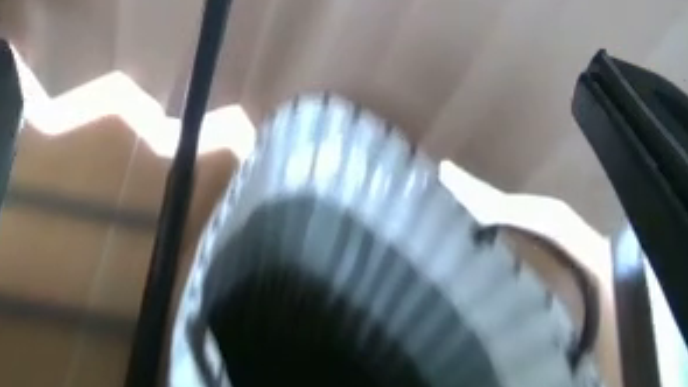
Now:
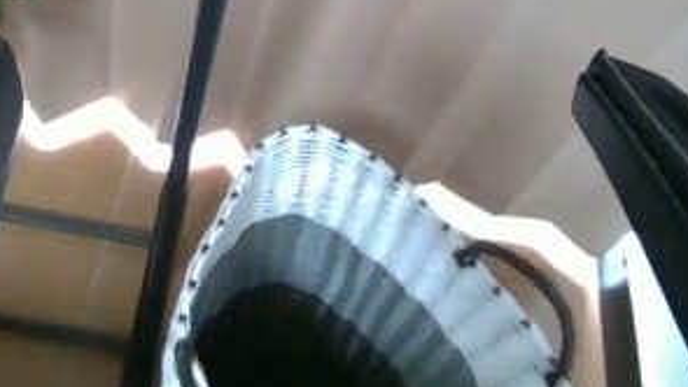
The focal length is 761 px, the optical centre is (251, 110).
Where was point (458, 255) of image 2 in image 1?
[474, 234]
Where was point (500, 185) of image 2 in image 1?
[513, 163]
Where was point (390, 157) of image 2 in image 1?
[403, 136]
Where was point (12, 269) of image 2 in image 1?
[18, 250]
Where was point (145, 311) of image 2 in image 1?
[153, 293]
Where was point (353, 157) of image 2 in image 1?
[365, 138]
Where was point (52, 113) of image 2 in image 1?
[59, 87]
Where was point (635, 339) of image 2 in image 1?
[649, 322]
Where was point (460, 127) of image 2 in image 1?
[472, 107]
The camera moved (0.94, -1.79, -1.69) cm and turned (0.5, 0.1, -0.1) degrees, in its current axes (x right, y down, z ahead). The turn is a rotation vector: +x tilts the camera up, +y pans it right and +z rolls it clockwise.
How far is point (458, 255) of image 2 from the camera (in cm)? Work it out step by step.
Match in image 1: (474, 234)
Lens distortion: small
Without the rotation = (474, 234) rotated by (-0.5, -0.1, 0.1) degrees = (473, 241)
Shift in x = 473 - 458 = 15 px
Pixels from centre = 473 - 251 = 222 px
Depth = (focal length * move right - pixels from centre * move ahead) / shift = (761 * 0.94 - 222 * (-1.69)) / 15 = (715.34 - (-375.18)) / 15 = 1090.52 / 15 = 72.7 cm
